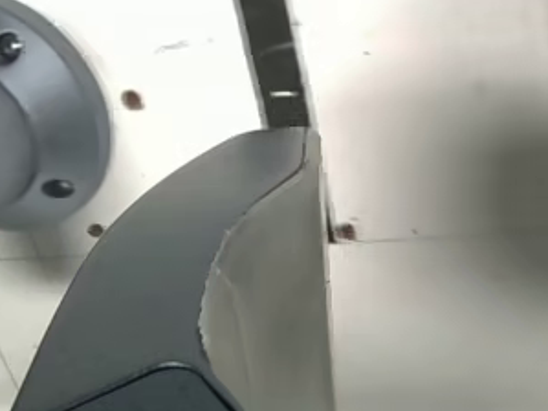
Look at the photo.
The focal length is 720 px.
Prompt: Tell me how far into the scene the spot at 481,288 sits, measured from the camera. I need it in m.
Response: Approximately 0.302m.

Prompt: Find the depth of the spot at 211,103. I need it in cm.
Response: Looks like 28.7cm.

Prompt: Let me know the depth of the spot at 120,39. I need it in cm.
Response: It's about 28.3cm away.

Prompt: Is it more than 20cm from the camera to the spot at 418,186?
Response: yep

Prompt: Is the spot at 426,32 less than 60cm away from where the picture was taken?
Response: yep

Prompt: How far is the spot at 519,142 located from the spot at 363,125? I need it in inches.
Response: They're about 2.3in apart.

